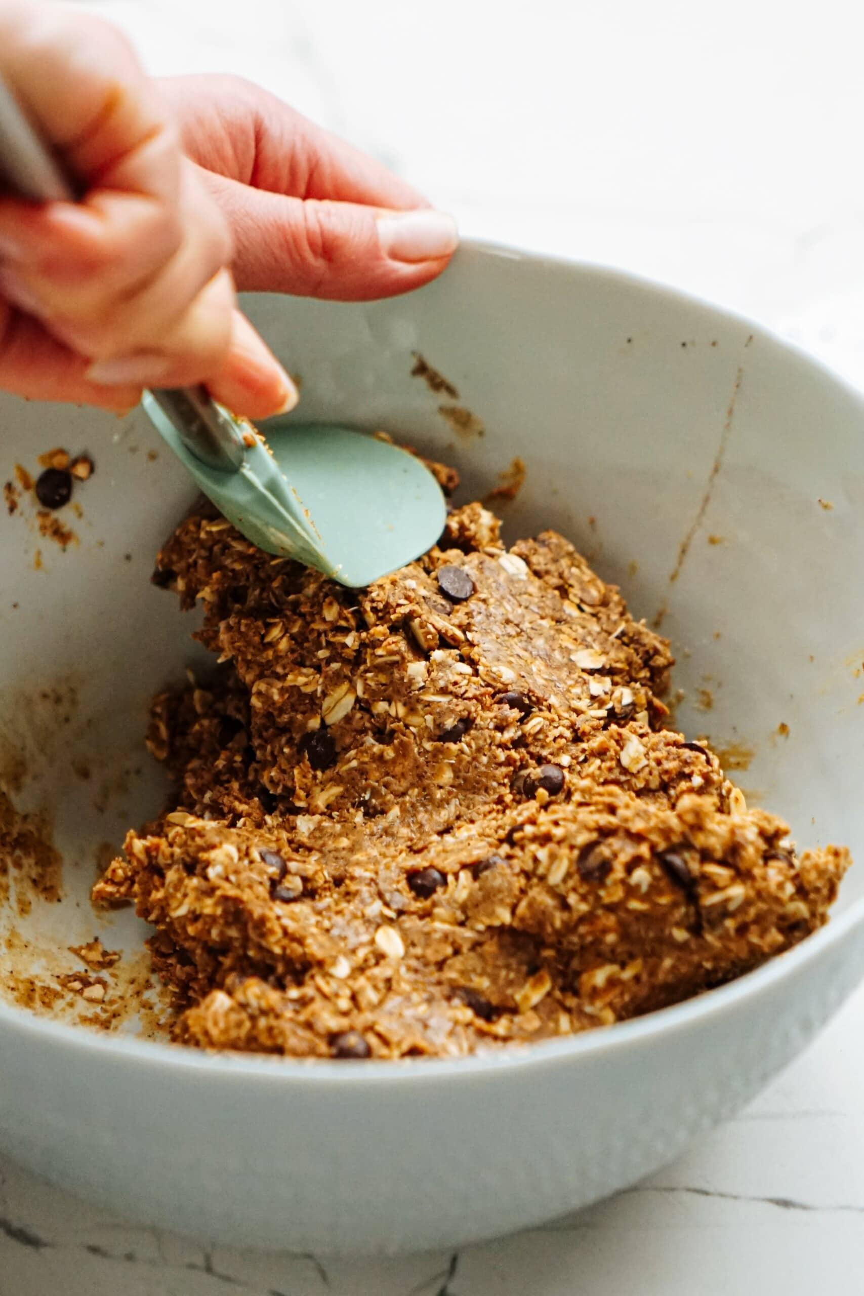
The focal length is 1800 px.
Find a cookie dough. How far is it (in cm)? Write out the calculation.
Pixel: (442, 809)
Endpoints: (157, 757), (835, 882)
Size in the image = √((835 - 157)² + (882 - 757)²) = 689 px
True size ≈ 15.5 cm
Depth = focal length × true size / size in the image = 1800 × 15.5 / 689 = 40.5 cm
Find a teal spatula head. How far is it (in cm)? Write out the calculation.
Pixel: (323, 496)
Endpoints: (152, 421), (442, 530)
Size in the image = √((442 - 152)² + (530 - 421)²) = 310 px
True size ≈ 7.9 cm
Depth = focal length × true size / size in the image = 1800 × 7.9 / 310 = 45.9 cm
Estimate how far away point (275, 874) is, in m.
0.387
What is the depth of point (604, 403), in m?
0.473
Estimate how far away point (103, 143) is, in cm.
32.6
